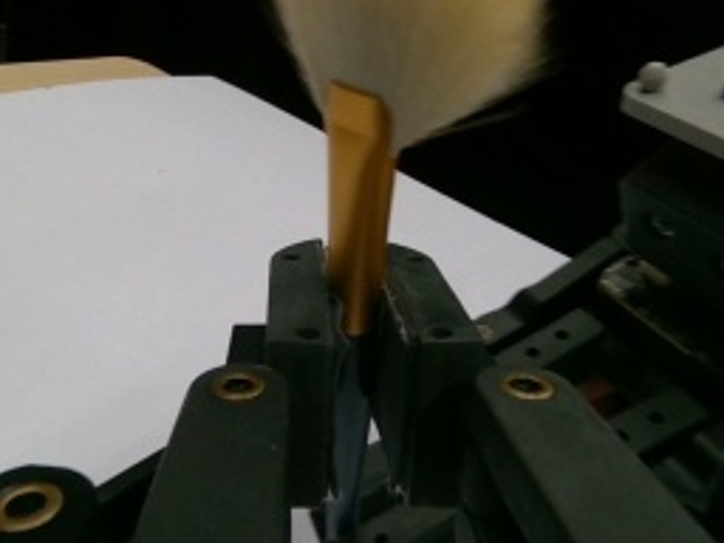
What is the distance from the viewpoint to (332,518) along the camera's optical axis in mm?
132

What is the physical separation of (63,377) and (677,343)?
7.92 inches

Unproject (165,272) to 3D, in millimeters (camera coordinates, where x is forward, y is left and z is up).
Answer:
(300, 99, -1)

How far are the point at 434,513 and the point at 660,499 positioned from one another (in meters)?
0.086

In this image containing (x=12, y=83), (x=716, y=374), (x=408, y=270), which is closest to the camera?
(x=408, y=270)

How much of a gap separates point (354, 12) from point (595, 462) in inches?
2.28

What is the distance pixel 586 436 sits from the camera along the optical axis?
6.6cm

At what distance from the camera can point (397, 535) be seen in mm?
132

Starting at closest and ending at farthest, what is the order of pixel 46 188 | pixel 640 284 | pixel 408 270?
pixel 408 270 < pixel 640 284 < pixel 46 188

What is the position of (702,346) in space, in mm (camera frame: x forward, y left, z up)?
(154, -81, -18)

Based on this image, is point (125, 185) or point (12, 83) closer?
point (125, 185)

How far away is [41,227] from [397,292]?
25.8 cm

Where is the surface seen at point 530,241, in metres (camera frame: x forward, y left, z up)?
(0.530, -0.139, 0.024)

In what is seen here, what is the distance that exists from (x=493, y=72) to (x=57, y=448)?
18.5cm

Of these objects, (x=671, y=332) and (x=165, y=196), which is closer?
(x=671, y=332)

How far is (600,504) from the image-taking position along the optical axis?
0.056 m

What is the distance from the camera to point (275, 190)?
16.90 inches

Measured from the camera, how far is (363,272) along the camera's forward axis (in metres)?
0.094

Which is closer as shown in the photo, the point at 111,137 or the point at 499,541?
the point at 499,541

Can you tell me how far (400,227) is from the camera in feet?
1.496

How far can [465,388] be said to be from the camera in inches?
3.16

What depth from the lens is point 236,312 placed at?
0.968 ft

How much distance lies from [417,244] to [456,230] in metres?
0.060
